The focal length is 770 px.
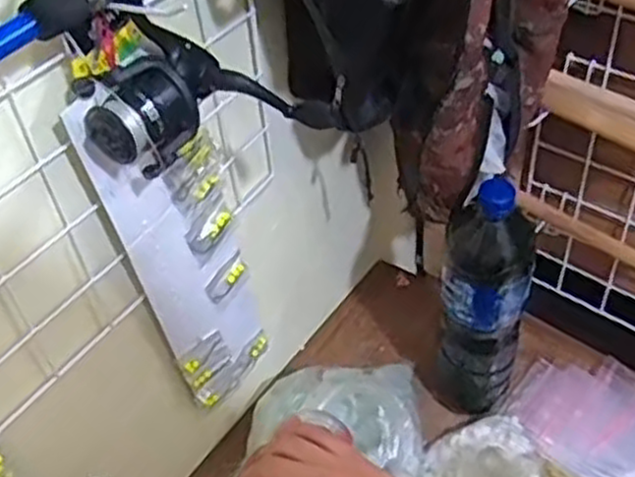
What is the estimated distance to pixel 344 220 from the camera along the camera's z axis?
890 mm

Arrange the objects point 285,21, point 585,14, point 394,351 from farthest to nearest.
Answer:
point 394,351 > point 585,14 > point 285,21

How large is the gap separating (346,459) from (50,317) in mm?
240

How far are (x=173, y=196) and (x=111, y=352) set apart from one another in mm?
196

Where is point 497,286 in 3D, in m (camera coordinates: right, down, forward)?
(0.163, 0.043, 0.694)

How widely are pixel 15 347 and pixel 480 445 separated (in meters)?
0.477

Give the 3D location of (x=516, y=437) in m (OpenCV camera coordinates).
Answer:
(0.207, 0.206, 0.799)

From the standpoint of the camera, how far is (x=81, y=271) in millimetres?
574

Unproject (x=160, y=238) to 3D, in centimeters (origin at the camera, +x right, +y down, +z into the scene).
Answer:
(-12.3, 0.0, 59.8)

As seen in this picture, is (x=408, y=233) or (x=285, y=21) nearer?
(x=285, y=21)

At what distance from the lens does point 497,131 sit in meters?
0.701

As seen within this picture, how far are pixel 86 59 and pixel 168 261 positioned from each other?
0.195m

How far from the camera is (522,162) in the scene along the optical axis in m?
0.865

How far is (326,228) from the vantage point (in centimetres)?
87.3

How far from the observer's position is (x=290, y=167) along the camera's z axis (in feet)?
2.484

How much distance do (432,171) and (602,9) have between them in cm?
21.1

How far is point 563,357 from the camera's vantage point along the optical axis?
3.010 ft

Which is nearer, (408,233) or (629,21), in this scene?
(629,21)

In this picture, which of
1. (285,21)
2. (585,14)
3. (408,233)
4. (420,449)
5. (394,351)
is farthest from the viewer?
(408,233)

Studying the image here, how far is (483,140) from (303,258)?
24.7 cm

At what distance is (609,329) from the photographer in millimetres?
959

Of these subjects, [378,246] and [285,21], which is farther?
[378,246]

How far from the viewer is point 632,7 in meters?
0.655
